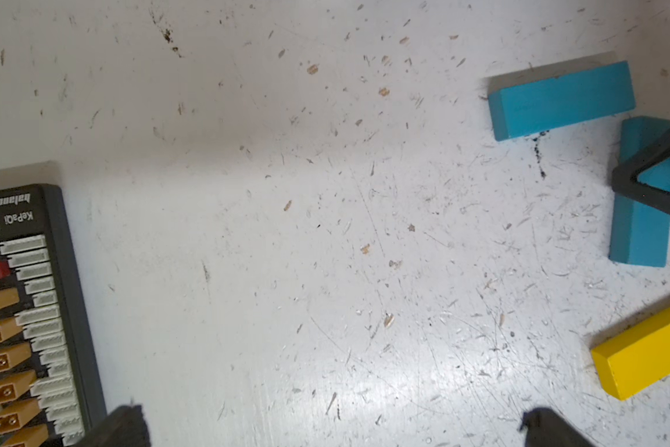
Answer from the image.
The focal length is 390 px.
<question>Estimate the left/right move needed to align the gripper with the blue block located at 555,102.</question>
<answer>0.137 m right.</answer>
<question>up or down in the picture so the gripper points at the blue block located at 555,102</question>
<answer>Up.</answer>
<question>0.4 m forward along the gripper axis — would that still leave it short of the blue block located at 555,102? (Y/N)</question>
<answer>N.</answer>
